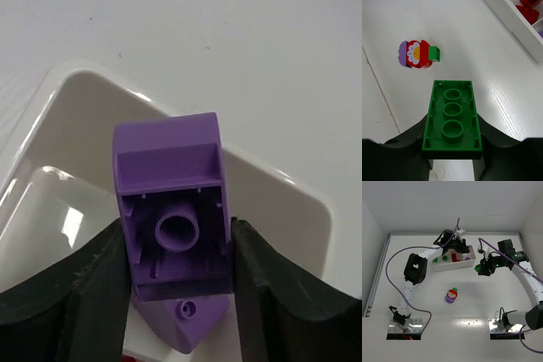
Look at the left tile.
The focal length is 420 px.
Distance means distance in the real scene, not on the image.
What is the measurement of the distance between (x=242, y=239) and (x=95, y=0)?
0.696 feet

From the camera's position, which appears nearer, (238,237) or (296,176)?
(238,237)

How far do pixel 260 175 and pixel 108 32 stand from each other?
0.148 metres

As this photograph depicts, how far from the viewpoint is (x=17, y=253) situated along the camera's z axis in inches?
8.38

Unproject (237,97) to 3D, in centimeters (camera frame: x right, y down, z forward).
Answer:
(4.1, -6.0, 30.0)

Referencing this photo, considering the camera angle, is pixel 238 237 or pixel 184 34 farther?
pixel 184 34

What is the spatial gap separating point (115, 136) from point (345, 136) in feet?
0.870

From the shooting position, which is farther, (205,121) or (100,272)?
(205,121)

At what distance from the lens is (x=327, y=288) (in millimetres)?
83

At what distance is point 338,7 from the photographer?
37.7 cm

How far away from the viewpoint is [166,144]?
12.3 centimetres

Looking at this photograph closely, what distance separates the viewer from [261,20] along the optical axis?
0.329 meters

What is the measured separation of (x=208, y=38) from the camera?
0.988 feet

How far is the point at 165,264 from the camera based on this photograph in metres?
0.137

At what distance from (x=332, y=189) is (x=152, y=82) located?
0.160m

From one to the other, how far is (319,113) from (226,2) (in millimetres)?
113

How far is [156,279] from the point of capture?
0.134 m

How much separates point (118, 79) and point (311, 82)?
0.227 metres

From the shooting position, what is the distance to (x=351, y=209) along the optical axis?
1.067 ft

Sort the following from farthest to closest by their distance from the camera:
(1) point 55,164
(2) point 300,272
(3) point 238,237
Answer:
(1) point 55,164 → (3) point 238,237 → (2) point 300,272

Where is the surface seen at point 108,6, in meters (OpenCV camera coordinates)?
(-0.047, -0.112, 0.272)

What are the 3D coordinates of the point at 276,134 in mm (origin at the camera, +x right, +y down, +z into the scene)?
(71, -35, 309)

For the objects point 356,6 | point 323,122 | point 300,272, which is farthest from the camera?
point 356,6
